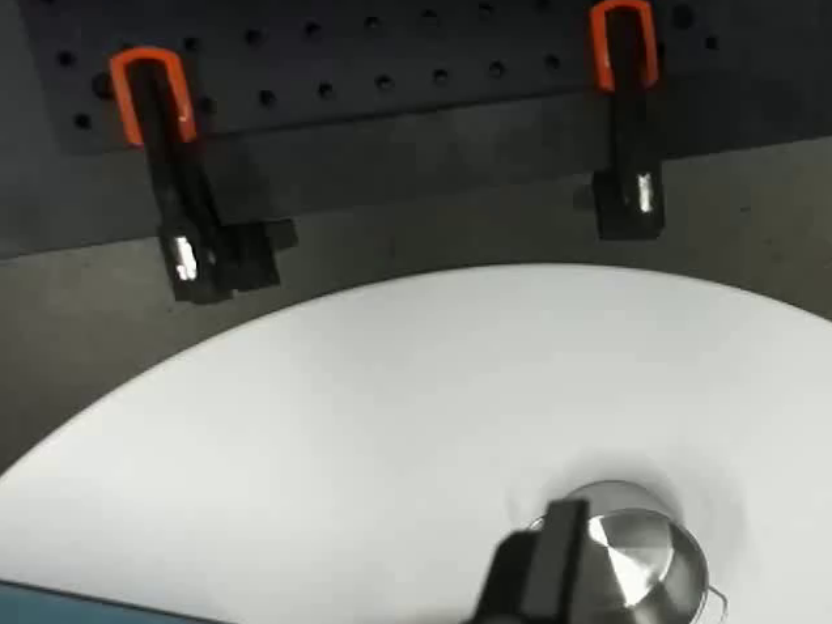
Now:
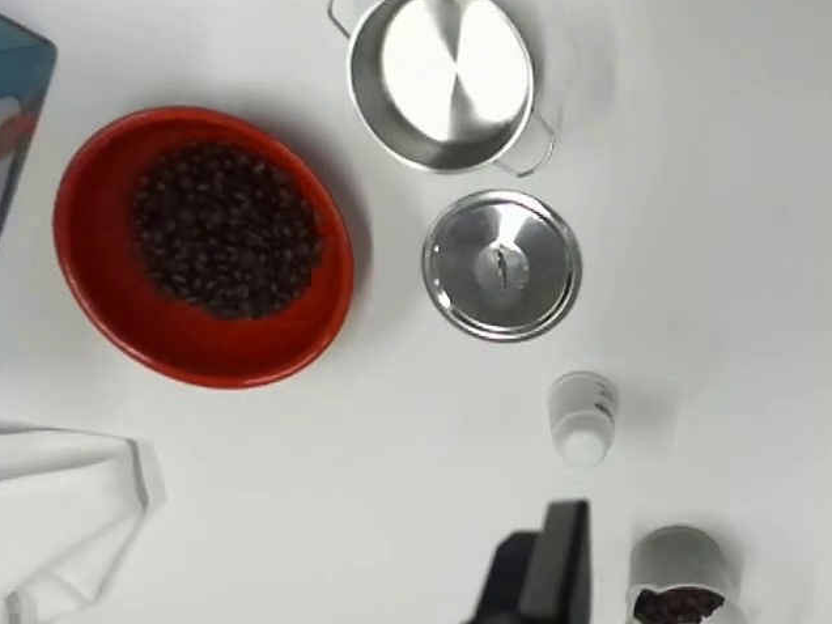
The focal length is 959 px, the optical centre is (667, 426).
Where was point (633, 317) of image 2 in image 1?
out of view
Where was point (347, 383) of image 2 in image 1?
out of view
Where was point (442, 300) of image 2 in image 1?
out of view
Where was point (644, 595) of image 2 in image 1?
out of view
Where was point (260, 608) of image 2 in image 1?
out of view
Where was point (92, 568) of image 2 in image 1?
out of view
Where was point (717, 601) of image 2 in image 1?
out of view
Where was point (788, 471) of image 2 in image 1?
out of view
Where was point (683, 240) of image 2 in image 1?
out of view
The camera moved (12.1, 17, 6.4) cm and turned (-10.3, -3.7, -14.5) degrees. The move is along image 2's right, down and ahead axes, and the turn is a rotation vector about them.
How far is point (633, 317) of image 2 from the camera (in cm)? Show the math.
In image 1: out of view, so can't triangulate
Depth ≈ 62.6 cm
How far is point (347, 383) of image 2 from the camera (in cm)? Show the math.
In image 1: out of view, so can't triangulate
Depth ≈ 63.8 cm
